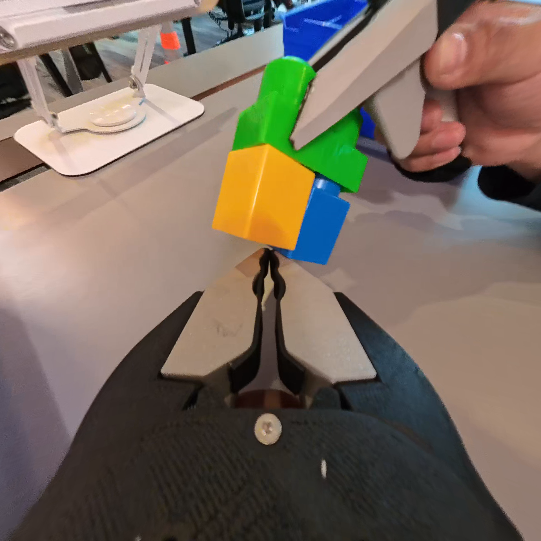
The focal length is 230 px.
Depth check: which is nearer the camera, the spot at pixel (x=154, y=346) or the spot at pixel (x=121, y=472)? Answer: The spot at pixel (x=121, y=472).
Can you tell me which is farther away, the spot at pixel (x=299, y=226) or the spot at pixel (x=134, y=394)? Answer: The spot at pixel (x=299, y=226).
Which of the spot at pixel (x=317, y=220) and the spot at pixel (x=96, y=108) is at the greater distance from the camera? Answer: The spot at pixel (x=96, y=108).
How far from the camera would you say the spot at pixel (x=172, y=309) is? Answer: Around 18.3 centimeters.
